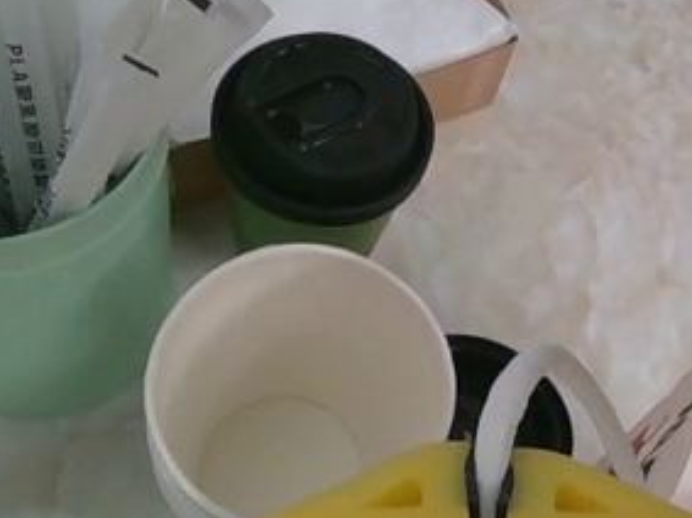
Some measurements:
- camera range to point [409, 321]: 31 centimetres
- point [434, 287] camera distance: 49 centimetres
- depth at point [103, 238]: 33 centimetres
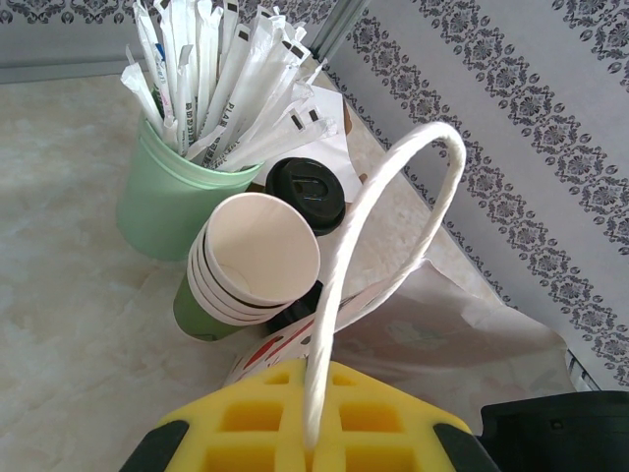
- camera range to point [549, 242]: 66 centimetres
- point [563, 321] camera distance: 70 centimetres
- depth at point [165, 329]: 37 centimetres
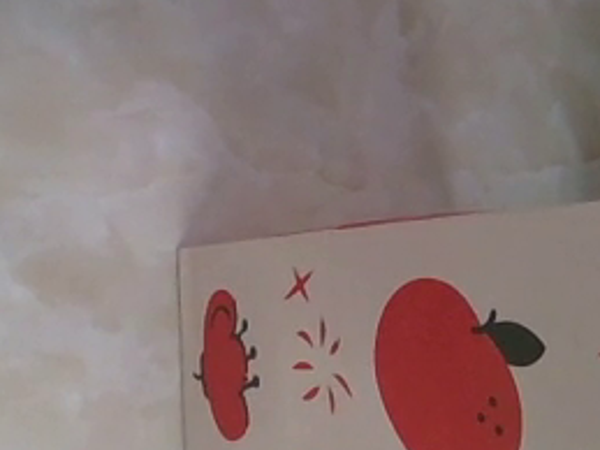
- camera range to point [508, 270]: 16 centimetres
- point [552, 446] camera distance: 15 centimetres
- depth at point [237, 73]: 28 centimetres
